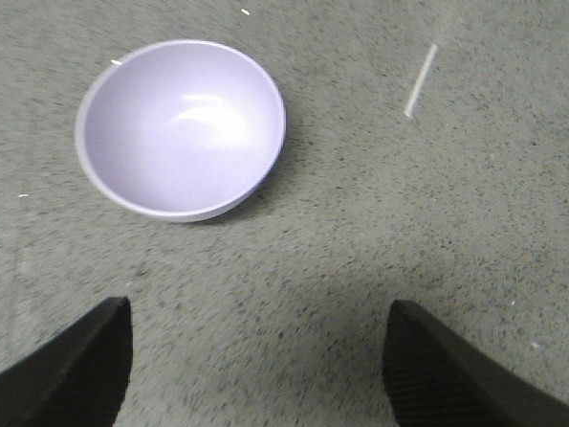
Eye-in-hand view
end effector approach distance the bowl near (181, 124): 26.0 centimeters
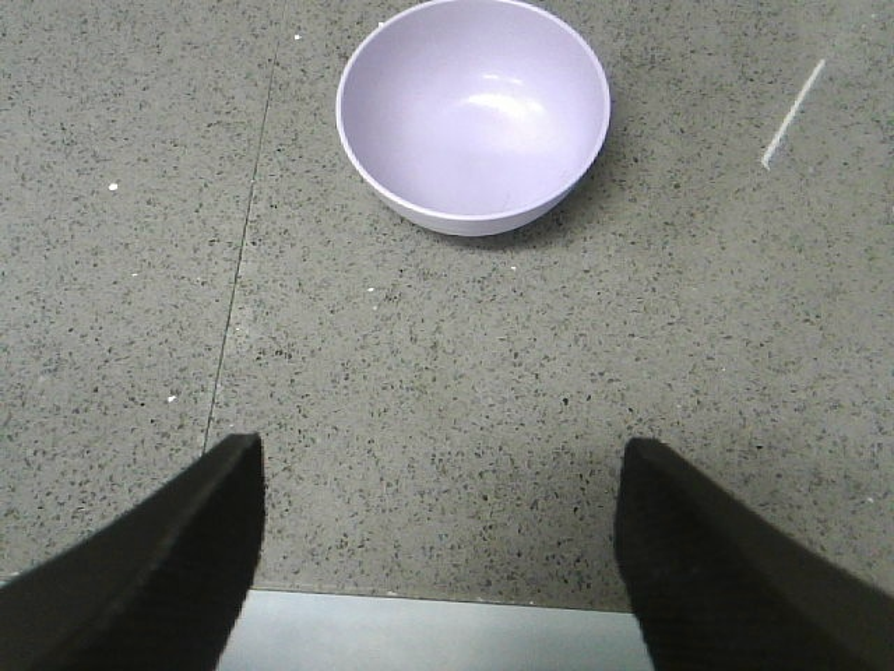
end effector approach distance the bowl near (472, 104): 30.4 centimeters
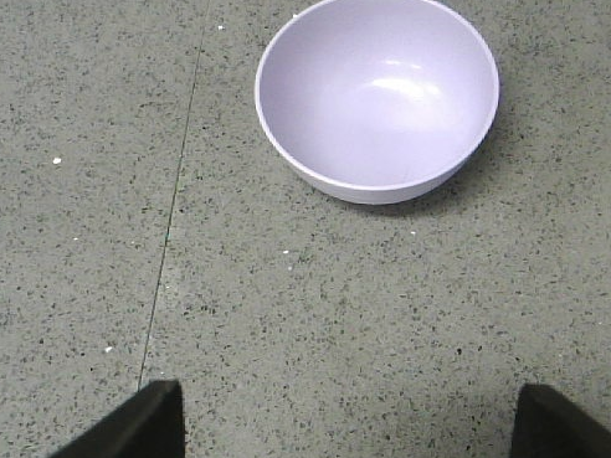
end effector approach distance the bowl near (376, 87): 30.4 centimeters
